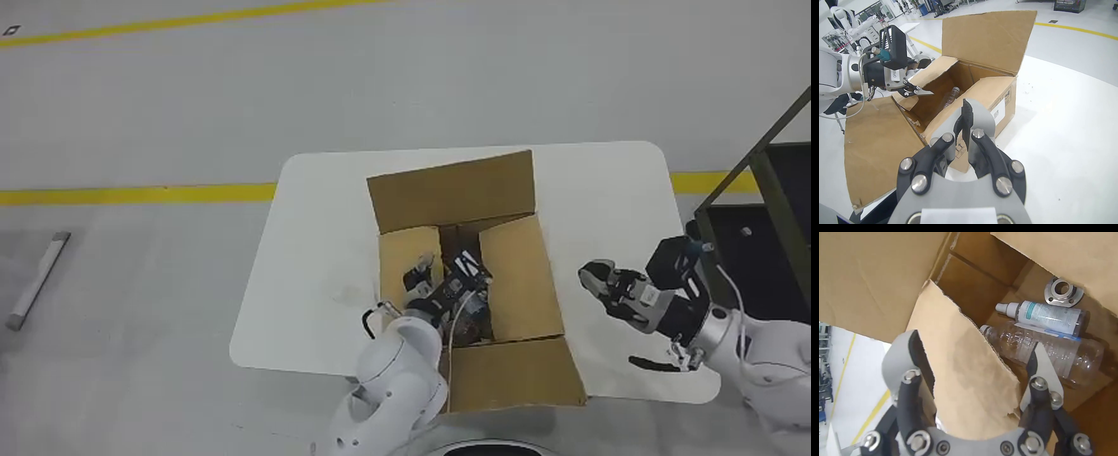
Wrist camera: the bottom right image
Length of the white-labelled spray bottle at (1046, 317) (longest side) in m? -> 0.149
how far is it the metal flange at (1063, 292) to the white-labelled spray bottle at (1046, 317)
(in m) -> 0.057
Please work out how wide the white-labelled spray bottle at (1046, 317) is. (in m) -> 0.037
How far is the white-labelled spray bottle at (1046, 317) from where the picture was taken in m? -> 0.219
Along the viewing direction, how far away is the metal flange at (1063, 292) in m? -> 0.234
